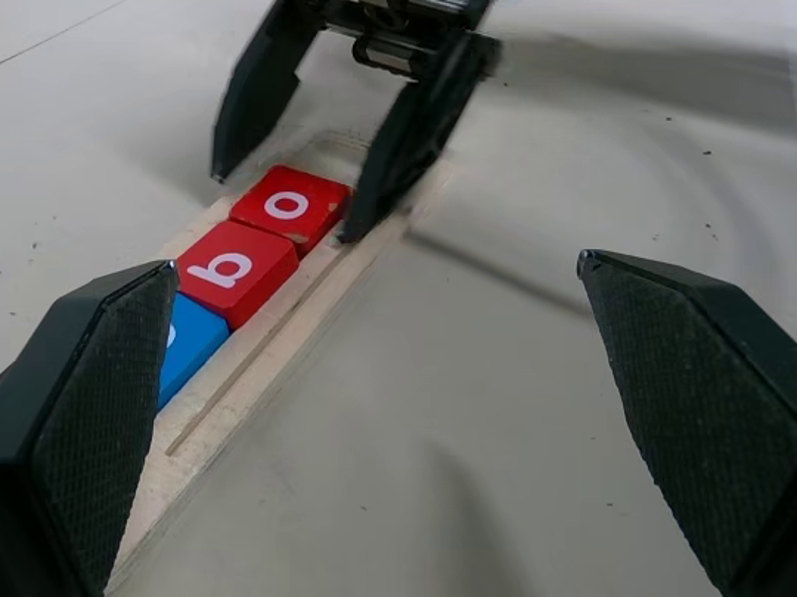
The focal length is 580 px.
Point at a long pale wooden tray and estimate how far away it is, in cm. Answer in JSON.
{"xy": [248, 369], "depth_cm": 15.5}
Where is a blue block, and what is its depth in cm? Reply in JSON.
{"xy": [197, 335], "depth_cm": 15.5}
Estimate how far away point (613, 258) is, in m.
0.093
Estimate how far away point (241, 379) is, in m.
0.153
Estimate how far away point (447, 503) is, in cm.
13.0
